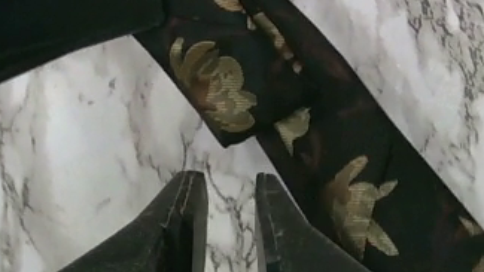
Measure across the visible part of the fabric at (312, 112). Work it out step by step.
True size ≈ 3.9 cm
Endpoints: (267, 154), (354, 75)
Size in the image = sqrt((354 - 267)^2 + (154 - 75)^2) = 118 px
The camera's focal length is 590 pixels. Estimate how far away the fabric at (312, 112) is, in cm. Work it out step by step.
Depth = focal length * true size / size in the image = 590 * 3.9 / 118 = 19.5 cm
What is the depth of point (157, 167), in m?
0.237
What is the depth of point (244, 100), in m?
0.184
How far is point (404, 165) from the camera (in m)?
0.171
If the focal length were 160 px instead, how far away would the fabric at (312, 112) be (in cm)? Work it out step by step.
Depth = focal length * true size / size in the image = 160 * 3.9 / 118 = 5.3 cm
